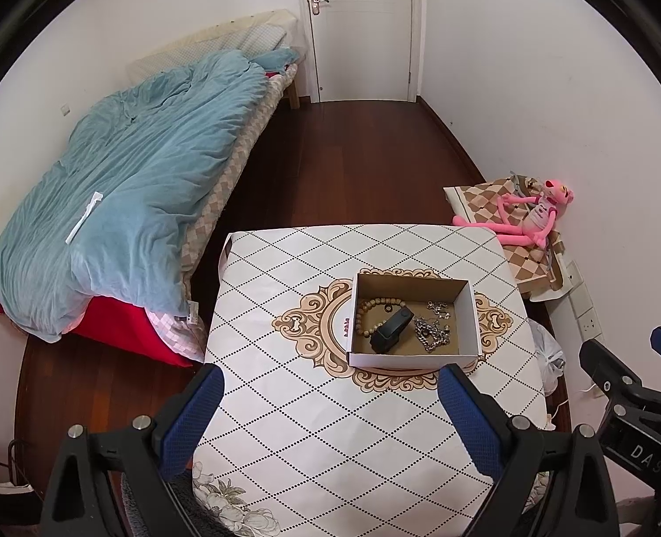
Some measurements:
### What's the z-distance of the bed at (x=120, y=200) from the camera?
42.1 cm.

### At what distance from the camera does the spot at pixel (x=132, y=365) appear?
84.8 cm.

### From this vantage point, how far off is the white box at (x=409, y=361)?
33.8 cm.

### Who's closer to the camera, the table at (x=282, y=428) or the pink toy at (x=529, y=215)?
The table.

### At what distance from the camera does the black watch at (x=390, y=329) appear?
36.5 cm.

